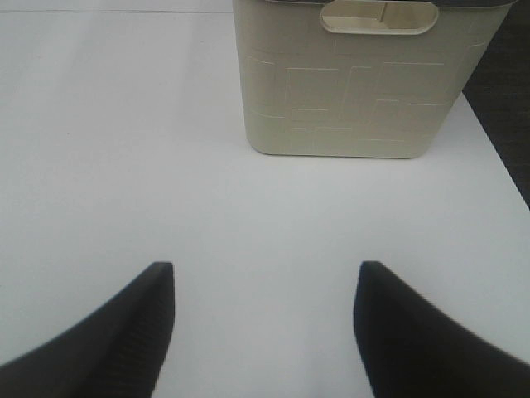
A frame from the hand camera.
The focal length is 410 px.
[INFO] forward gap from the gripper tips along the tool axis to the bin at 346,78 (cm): 29.8
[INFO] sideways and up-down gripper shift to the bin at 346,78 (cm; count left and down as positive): (-8.3, -2.6)
